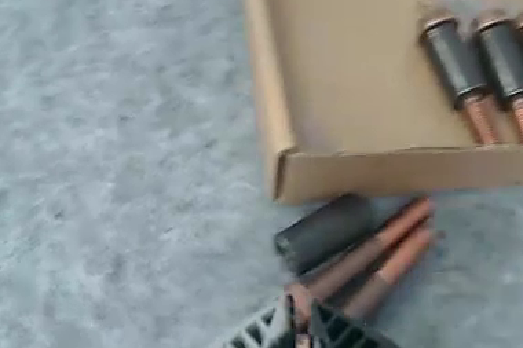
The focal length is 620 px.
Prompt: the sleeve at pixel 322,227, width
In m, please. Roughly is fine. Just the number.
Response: 0.02

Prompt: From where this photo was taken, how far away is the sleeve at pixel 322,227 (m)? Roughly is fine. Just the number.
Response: 0.23

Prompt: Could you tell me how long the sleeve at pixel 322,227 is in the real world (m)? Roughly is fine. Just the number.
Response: 0.04

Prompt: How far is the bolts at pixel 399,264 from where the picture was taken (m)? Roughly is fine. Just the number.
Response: 0.23

